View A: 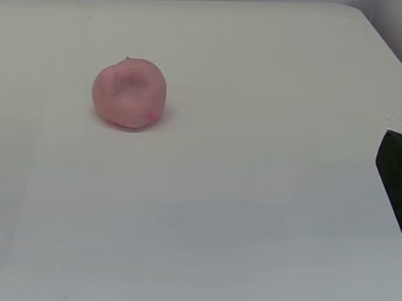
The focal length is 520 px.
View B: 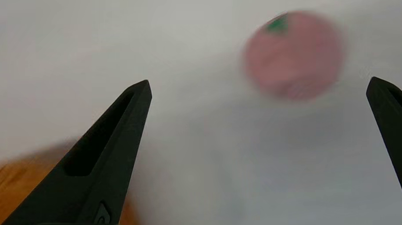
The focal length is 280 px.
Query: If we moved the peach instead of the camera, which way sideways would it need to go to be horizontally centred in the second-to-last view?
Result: right
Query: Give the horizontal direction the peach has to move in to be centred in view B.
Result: left
